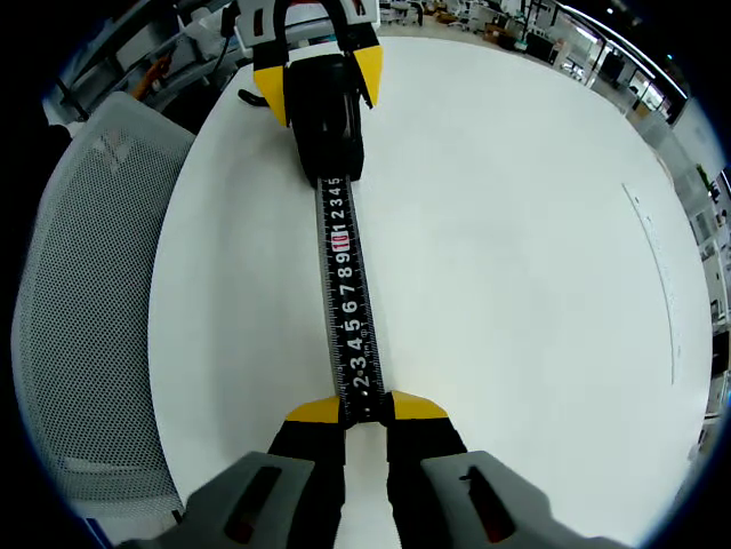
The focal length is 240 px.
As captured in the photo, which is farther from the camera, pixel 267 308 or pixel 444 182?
pixel 444 182

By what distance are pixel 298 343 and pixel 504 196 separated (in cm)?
18.3

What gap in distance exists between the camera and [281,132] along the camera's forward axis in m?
0.193

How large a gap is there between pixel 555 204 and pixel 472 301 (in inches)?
5.21

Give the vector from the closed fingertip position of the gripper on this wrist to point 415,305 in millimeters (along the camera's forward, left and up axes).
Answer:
(13, -23, 48)

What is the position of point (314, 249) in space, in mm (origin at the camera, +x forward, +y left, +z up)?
(152, 35, 21)

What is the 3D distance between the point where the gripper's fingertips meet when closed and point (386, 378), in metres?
0.011

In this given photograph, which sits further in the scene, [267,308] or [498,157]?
[498,157]

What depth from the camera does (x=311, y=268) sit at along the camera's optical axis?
0.486 ft

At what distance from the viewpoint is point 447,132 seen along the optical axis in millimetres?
184

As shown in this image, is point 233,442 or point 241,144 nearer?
point 233,442

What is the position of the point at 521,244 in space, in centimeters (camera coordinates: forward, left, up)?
(14.8, -11.0, 2.8)

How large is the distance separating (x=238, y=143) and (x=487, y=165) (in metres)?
0.243

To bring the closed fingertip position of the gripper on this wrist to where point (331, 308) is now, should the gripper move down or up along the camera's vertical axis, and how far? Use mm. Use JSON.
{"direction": "up", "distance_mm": 49}

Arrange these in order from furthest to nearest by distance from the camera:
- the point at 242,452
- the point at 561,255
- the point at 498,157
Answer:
the point at 498,157
the point at 561,255
the point at 242,452

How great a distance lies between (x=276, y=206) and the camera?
0.164m

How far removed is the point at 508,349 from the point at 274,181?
0.209 meters

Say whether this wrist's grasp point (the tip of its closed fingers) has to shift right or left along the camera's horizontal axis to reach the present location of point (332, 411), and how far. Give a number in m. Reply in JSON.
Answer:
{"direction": "left", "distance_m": 0.019}

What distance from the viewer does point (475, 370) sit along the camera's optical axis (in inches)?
4.95

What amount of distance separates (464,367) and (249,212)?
0.604 ft

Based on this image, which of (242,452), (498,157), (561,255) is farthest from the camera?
(498,157)

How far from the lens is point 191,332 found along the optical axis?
138 mm

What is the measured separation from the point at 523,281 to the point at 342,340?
0.406ft

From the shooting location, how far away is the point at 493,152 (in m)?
0.176

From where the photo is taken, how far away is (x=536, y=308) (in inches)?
5.28

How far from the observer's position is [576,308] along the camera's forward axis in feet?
0.433

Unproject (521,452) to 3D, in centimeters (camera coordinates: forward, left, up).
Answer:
(10.6, -10.0, -11.1)
